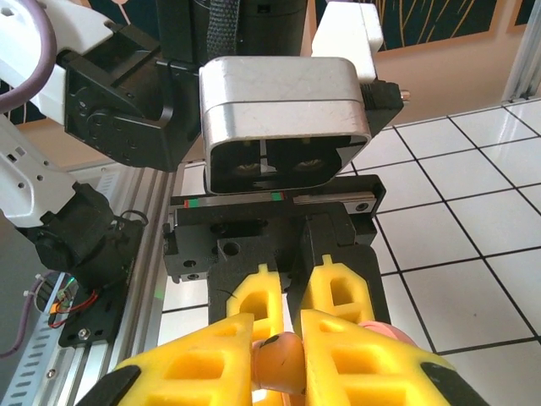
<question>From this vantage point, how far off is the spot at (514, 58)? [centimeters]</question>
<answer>63 centimeters</answer>
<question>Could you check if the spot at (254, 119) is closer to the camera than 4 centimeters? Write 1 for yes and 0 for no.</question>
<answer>0</answer>
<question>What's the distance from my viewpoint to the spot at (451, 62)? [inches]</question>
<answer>25 inches</answer>
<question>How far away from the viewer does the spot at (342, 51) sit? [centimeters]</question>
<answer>10 centimeters</answer>
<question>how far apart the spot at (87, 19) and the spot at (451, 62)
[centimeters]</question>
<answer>64 centimeters</answer>
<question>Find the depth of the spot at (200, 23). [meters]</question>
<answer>0.16 meters</answer>
